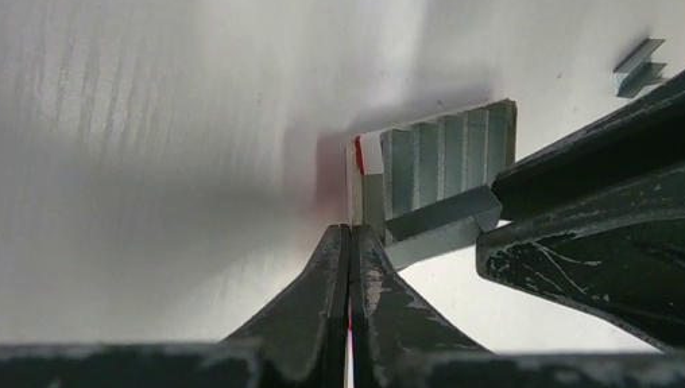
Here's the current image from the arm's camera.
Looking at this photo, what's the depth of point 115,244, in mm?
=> 125
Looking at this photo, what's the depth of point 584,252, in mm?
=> 113
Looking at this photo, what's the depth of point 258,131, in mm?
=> 141
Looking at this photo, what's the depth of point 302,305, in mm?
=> 93
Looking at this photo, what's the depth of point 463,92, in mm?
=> 186
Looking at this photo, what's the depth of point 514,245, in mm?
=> 119
